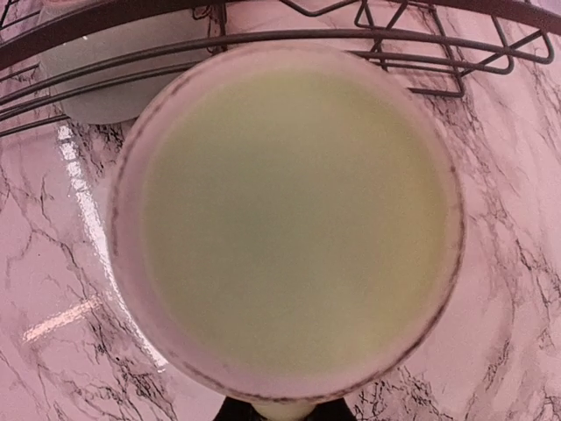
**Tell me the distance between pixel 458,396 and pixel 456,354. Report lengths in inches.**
1.5

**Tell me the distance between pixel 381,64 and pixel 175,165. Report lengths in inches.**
6.6

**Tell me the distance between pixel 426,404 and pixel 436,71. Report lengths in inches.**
9.0

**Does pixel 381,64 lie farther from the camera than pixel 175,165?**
Yep

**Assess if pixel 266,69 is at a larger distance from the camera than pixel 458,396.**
Nope

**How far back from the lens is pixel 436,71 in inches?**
6.9

